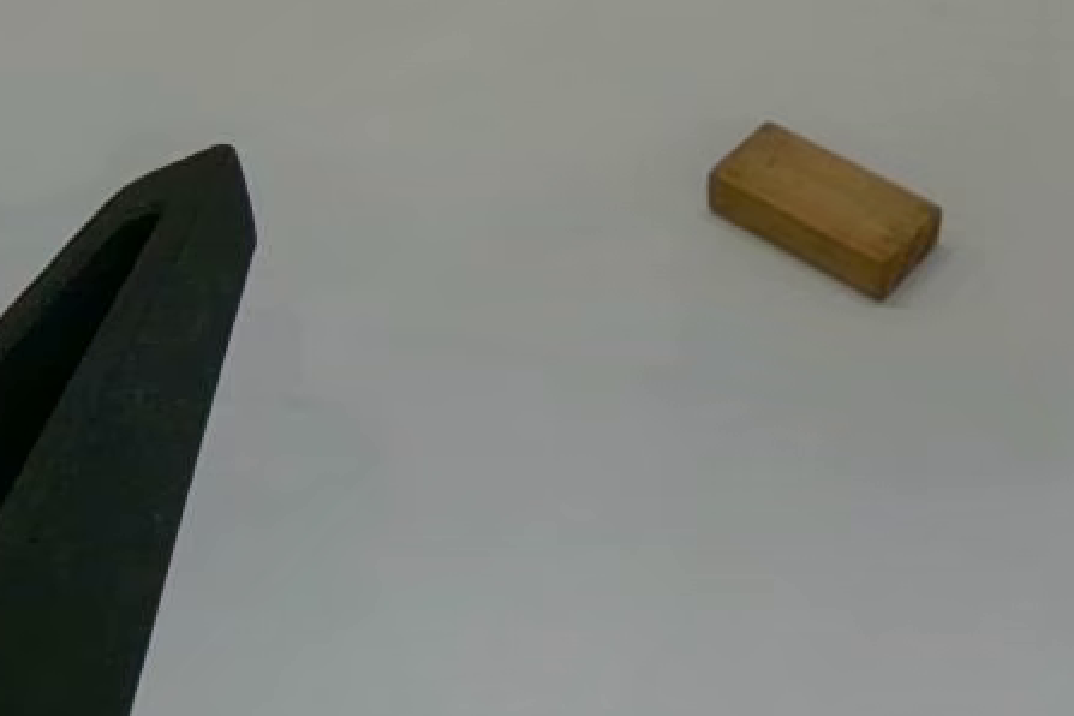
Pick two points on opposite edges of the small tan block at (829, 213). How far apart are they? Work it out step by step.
True span ≈ 6.4 cm
Edges: (721, 159), (921, 259)
Span in the image = √((921 - 721)² + (259 - 159)²) = 224 px
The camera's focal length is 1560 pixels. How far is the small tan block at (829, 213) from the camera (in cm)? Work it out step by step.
Distance = focal length · true span / span in the image = 1560 · 6.4 / 224 = 44.6 cm
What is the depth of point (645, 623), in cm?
35.1
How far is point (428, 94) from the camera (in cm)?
49.2
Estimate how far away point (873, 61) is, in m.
0.505
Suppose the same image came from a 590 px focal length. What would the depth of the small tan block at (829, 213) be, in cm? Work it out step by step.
Distance = focal length · true span / span in the image = 590 · 6.4 / 224 = 16.9 cm
